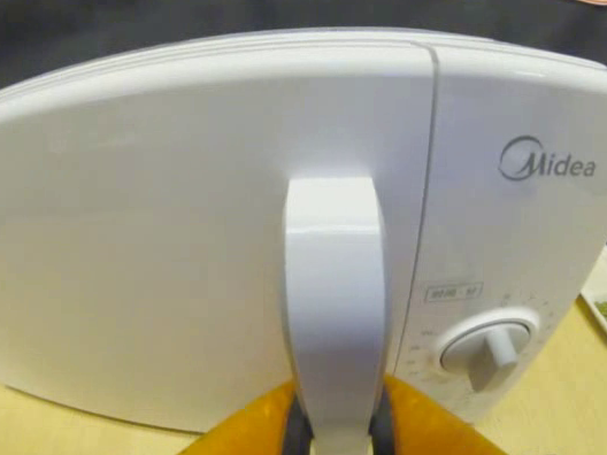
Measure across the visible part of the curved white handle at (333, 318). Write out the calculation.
Real size ≈ 2.1 cm
Edge pixels: (285, 318), (385, 318)
Size in pixels = 385 - 285 = 100 px
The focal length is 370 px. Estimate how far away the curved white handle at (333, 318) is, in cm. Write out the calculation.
Distance from the camera = focal length × real size / size in pixels = 370 × 2.1 / 100 = 7.8 cm
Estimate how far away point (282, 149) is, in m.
0.082
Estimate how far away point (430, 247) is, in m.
0.100
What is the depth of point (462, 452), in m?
0.078
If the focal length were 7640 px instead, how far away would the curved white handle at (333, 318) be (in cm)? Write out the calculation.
Distance from the camera = focal length × real size / size in pixels = 7640 × 2.1 / 100 = 160.4 cm
